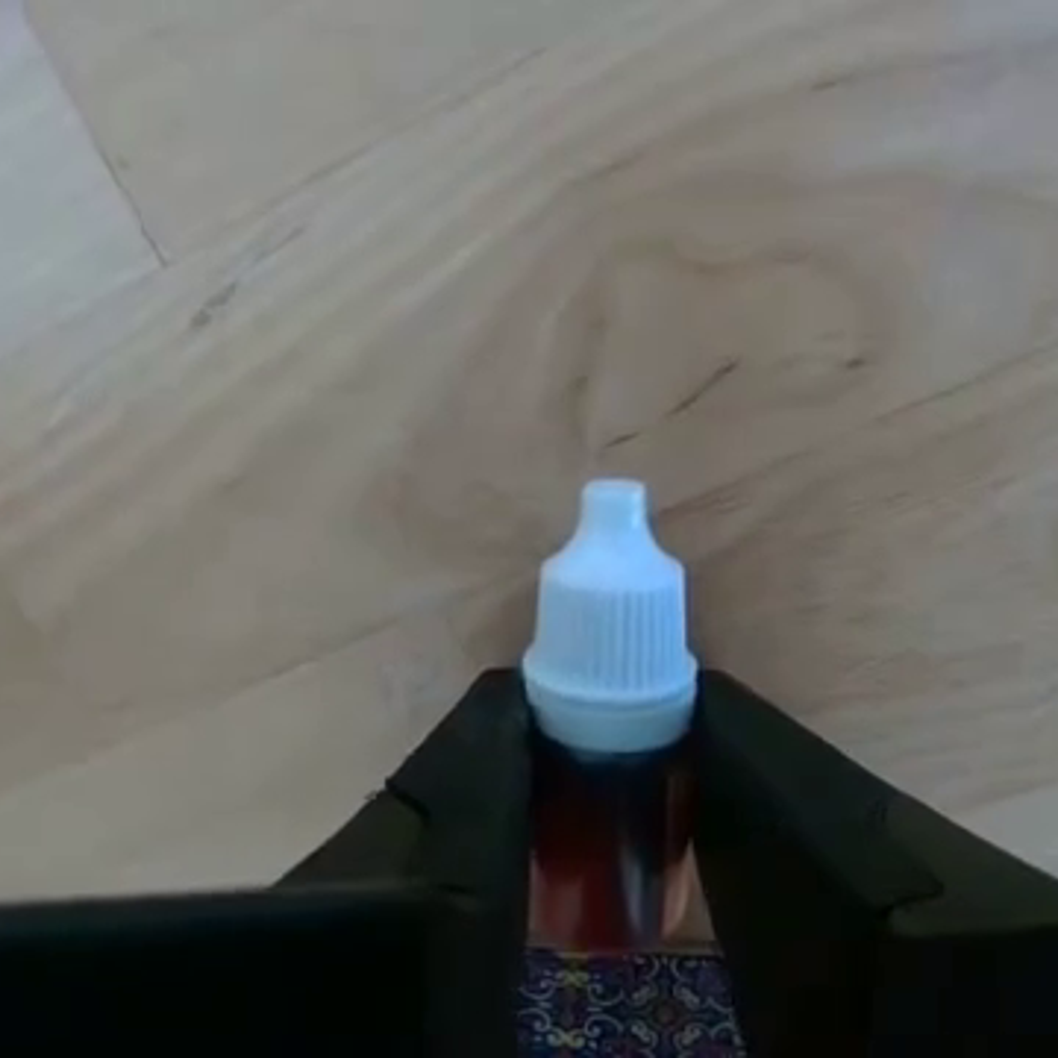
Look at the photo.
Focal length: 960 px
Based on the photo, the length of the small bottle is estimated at 5 cm.
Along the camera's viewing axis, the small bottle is 9 cm out.
